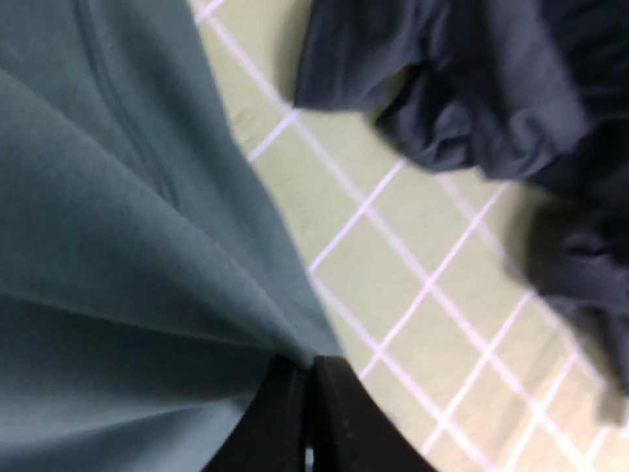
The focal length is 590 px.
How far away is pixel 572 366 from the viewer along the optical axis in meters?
0.325

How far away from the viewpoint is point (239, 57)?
226 millimetres

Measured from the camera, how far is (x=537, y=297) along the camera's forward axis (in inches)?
12.18

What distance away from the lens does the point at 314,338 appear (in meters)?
0.238

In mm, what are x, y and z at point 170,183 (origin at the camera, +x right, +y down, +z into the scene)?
(-50, -18, 203)

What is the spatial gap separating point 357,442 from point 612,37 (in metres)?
0.232

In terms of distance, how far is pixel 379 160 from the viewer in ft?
0.856

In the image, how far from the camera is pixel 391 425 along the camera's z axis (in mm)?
88

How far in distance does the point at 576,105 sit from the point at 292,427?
0.229 meters

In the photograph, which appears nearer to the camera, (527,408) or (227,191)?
(227,191)

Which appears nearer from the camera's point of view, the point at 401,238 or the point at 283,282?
the point at 283,282

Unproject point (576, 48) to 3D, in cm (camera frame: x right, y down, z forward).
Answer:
(11.1, -7.9, 25.9)

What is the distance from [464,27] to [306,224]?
0.099 meters

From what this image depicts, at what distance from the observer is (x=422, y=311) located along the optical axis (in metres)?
0.271

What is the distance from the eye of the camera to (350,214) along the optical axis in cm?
25.1

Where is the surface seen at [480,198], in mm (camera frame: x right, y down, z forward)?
(80, -18, 291)

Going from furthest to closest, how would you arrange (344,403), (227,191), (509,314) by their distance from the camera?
(509,314), (227,191), (344,403)

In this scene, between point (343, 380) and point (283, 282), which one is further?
point (283, 282)

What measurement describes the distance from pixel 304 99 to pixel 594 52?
0.125 meters

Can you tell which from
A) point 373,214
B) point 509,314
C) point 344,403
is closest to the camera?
point 344,403

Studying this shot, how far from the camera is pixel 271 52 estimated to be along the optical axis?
0.233 meters

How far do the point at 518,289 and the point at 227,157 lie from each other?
0.556 feet

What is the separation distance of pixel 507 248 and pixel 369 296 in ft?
0.283
